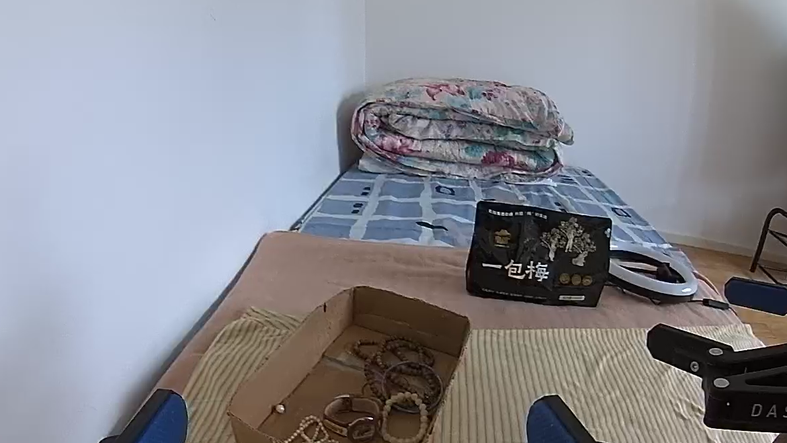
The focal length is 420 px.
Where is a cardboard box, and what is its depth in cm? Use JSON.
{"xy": [423, 312], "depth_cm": 51.1}
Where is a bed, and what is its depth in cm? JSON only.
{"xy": [351, 257], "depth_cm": 76.1}
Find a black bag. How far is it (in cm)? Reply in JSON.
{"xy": [539, 262], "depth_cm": 60.8}
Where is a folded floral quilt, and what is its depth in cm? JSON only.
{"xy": [459, 130], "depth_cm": 126.0}
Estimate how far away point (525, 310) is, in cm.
60.6
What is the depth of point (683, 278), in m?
0.652
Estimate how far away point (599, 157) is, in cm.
160.1
